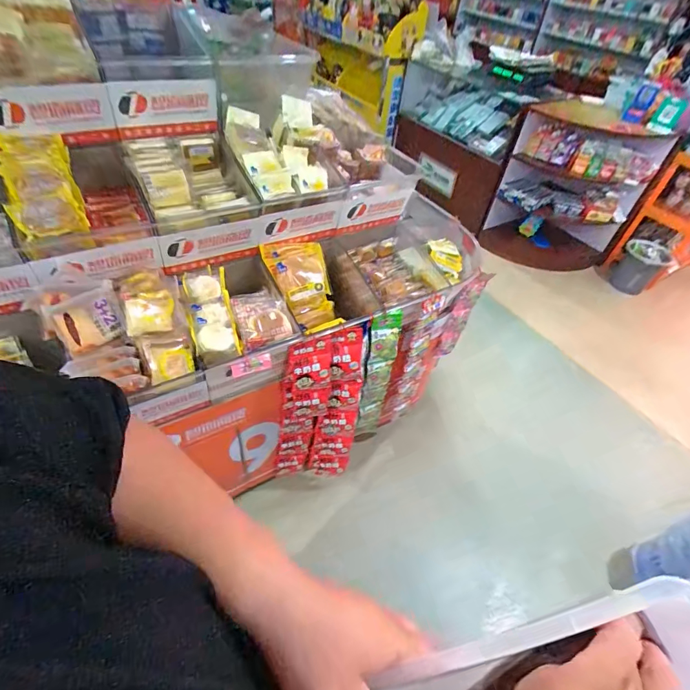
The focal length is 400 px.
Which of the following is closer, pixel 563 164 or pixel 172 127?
pixel 172 127

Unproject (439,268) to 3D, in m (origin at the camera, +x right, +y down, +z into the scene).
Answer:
(0.311, -0.253, 1.322)

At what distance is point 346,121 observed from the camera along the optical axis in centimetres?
126.5

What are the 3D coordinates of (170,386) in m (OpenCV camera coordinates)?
(-0.362, 0.085, 0.830)

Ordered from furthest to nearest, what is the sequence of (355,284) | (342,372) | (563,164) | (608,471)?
1. (563,164)
2. (608,471)
3. (355,284)
4. (342,372)

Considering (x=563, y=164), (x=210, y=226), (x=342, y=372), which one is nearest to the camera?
(x=210, y=226)

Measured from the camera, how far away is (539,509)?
6.411 ft

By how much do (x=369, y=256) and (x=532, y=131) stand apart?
1.85 m

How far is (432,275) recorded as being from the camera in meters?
1.30

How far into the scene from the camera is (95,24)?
100.2 centimetres

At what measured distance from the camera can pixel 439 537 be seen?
199.3 cm

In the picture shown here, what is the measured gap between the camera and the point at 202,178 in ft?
3.27

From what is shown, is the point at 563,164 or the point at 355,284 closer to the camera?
the point at 355,284

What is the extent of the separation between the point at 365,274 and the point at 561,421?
1.47m

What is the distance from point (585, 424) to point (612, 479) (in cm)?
26.8

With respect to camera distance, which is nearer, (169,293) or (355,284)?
(169,293)

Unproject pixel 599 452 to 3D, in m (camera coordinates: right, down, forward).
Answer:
(1.246, 0.527, 1.958)

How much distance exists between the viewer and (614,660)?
27.5 centimetres

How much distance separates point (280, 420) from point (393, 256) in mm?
639

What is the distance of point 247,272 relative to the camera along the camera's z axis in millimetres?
1059

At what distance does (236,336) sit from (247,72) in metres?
0.71

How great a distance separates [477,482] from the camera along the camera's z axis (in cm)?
206.3

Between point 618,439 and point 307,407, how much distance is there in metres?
1.68
